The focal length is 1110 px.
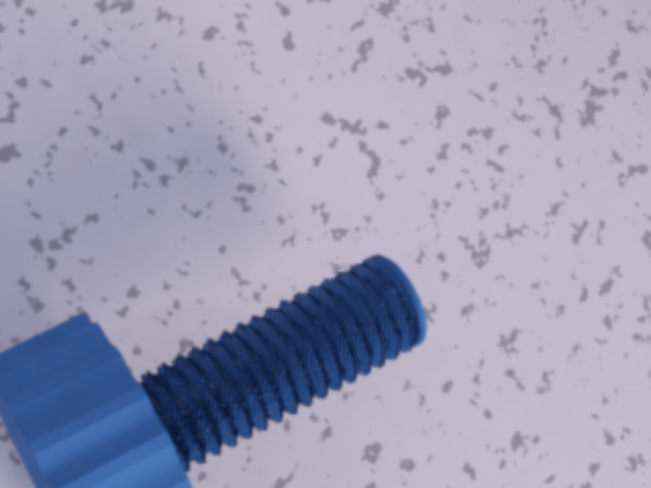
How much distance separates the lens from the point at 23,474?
0.17 m

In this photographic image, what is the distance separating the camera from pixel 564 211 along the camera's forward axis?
0.666 ft

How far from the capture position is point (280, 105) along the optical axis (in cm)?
19.3

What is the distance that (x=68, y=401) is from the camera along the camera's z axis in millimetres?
135

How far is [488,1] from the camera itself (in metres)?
0.21

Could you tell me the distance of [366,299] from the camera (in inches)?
6.37

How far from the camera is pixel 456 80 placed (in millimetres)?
204

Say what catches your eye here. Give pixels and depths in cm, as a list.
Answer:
- bolt (198,405): 14.9 cm
